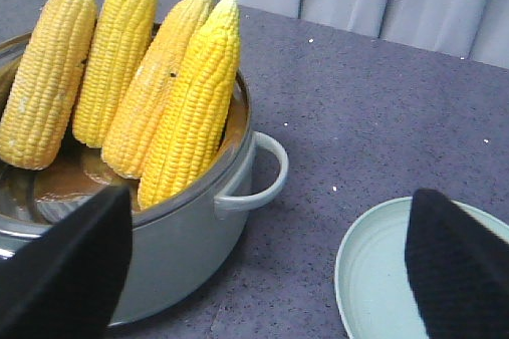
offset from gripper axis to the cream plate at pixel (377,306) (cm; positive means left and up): (-9, -24)
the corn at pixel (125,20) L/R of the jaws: left
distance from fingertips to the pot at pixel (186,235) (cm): 23
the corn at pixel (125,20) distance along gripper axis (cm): 32
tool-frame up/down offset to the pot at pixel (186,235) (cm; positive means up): -13
